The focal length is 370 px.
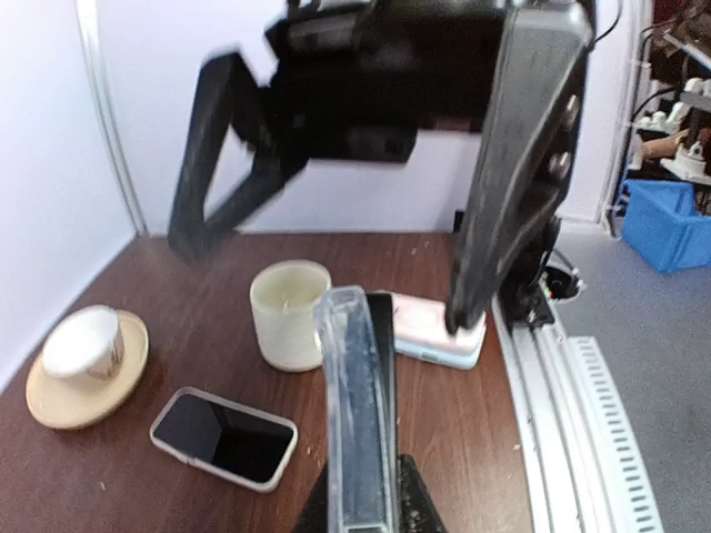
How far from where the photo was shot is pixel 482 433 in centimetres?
33.1

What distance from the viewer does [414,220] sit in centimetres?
68.7

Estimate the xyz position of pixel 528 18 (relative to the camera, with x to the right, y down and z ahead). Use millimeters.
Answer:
(41, -66, 73)

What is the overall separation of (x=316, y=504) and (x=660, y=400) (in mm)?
441

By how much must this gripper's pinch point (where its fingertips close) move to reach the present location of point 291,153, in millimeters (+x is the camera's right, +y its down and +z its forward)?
(-32, -104, 54)

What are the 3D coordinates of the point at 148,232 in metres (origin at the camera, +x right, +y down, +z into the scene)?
(-0.521, -0.109, 0.792)

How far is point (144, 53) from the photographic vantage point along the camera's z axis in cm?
55.1

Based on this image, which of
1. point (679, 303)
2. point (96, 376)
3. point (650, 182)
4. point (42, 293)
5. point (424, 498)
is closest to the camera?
point (424, 498)

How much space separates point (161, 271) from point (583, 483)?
68.1 centimetres

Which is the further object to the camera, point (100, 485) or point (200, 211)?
point (100, 485)

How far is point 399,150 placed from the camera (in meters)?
0.14

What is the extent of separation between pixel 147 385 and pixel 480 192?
1.491 ft

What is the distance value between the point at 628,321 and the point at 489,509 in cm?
33.6

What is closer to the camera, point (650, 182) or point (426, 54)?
point (426, 54)

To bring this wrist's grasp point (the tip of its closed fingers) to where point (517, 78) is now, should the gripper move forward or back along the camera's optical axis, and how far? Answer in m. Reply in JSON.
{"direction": "back", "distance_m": 0.020}

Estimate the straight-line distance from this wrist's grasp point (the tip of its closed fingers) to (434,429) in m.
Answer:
0.27

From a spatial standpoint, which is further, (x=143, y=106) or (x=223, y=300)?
(x=143, y=106)

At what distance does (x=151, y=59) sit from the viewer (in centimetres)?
55.7

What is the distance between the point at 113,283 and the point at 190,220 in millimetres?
619

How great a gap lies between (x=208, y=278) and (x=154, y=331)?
13.4 centimetres

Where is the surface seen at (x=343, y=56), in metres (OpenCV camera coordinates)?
(-0.008, -0.082, 0.122)

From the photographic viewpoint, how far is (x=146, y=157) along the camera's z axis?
680 millimetres

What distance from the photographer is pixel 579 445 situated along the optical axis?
0.30 metres

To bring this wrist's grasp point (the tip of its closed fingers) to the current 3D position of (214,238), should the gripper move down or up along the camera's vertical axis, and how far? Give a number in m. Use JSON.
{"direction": "up", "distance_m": 0.066}

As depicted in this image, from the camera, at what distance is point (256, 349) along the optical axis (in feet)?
1.45

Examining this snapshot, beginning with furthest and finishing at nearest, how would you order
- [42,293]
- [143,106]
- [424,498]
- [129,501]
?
1. [143,106]
2. [42,293]
3. [129,501]
4. [424,498]

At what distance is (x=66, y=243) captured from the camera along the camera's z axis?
547 millimetres
